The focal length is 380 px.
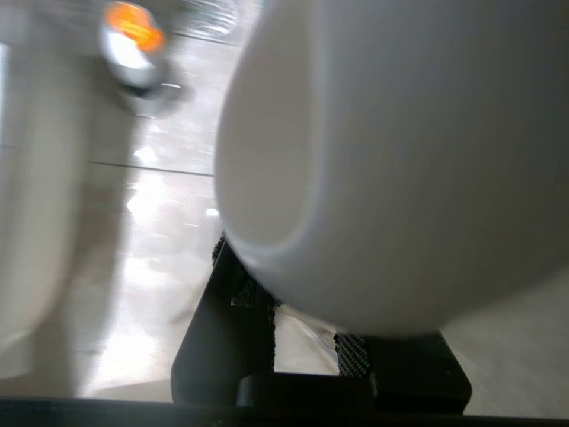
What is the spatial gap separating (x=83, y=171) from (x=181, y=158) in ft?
0.567

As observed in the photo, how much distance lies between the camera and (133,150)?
671 millimetres

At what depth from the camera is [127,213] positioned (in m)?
0.665

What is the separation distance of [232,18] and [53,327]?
0.627 meters

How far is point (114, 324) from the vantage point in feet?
2.104

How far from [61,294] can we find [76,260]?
0.062 meters

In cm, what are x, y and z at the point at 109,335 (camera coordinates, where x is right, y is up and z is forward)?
(-30.2, -21.0, 63.8)

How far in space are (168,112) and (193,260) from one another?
27.4 centimetres

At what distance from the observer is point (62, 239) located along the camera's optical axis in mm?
612

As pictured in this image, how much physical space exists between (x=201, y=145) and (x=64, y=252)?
302 millimetres

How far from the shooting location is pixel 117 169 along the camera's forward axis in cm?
66.9

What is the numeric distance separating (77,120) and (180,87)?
0.191 m

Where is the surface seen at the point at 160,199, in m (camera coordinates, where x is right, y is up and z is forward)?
(-0.225, 0.026, 0.680)

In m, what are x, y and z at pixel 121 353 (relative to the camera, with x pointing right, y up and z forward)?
(-0.282, -0.241, 0.640)

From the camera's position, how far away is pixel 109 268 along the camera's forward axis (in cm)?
64.8

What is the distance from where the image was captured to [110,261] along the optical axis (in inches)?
25.56

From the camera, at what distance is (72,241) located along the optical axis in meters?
0.635

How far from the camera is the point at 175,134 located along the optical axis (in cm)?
69.1
